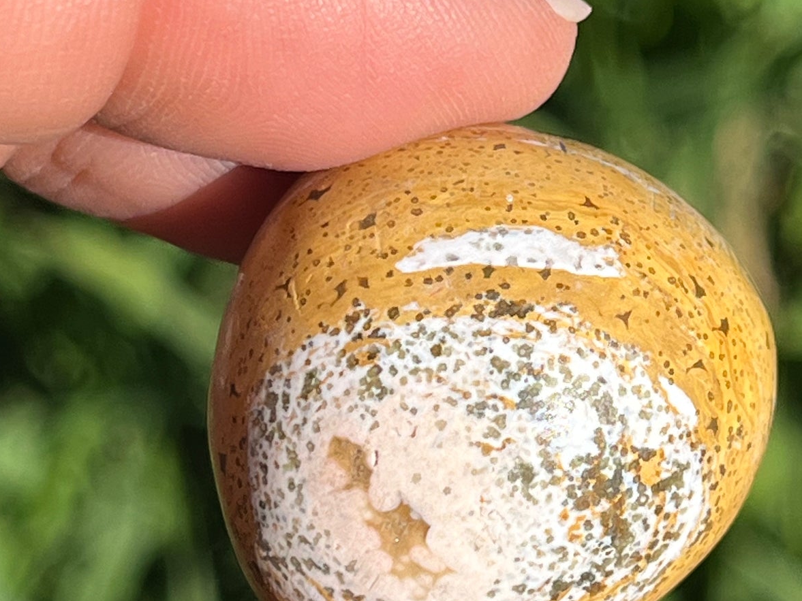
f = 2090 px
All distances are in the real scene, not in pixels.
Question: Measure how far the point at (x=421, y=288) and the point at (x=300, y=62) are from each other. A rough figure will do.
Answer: Roughly 2 centimeters

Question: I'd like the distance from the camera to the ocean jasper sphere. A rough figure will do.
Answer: Roughly 11 centimeters

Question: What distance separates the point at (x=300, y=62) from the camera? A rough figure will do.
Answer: Roughly 12 centimeters

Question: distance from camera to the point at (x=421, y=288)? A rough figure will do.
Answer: Roughly 11 centimeters

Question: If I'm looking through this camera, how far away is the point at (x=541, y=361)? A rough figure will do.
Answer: Roughly 11 centimeters

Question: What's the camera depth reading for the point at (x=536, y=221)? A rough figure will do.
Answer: Roughly 11 centimeters

